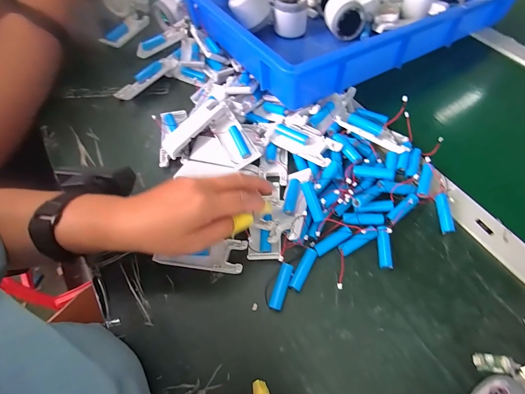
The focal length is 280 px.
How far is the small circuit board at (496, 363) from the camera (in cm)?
27.3
